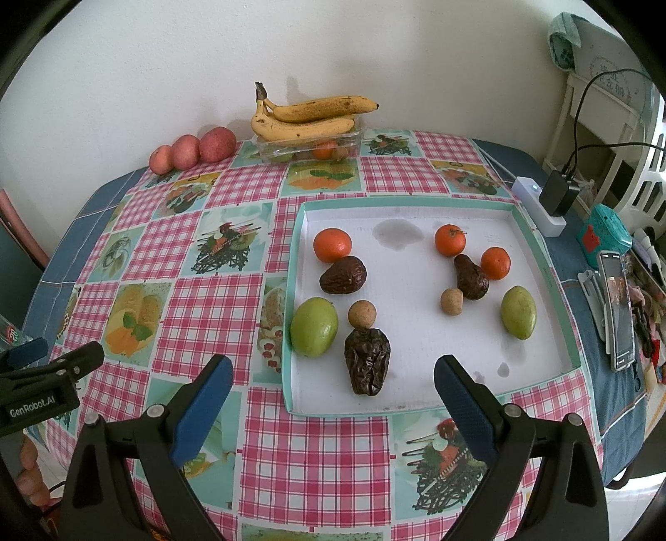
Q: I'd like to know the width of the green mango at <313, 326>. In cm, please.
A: My estimate is 3.8 cm.
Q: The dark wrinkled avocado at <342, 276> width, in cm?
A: 4.5 cm, roughly.
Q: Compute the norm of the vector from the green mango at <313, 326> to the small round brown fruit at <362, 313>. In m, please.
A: Roughly 0.045 m in a straight line.
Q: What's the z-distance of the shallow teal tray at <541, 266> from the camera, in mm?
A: Close to 230 mm.
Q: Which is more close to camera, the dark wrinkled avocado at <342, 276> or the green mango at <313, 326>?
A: The green mango is closest.
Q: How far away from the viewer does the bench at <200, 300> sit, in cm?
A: 26.4 cm or so.
